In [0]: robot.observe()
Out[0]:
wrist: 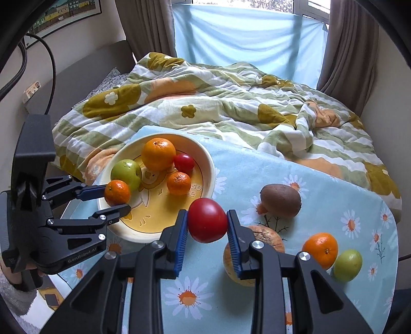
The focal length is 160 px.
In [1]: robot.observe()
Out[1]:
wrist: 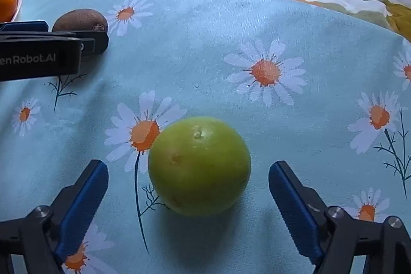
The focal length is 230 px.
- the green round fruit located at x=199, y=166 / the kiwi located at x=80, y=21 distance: 6.3 inches.
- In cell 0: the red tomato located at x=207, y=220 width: 1.1 inches.
